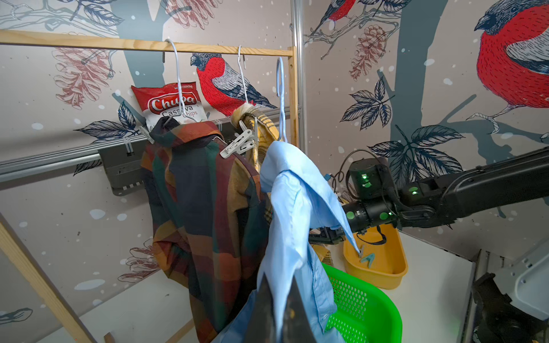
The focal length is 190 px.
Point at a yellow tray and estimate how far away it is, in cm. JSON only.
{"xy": [391, 265], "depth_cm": 58.8}
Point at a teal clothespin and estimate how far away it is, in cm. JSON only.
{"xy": [370, 256], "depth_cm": 62.0}
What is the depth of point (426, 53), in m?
0.581
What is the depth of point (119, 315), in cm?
53.3
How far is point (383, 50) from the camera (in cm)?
66.0
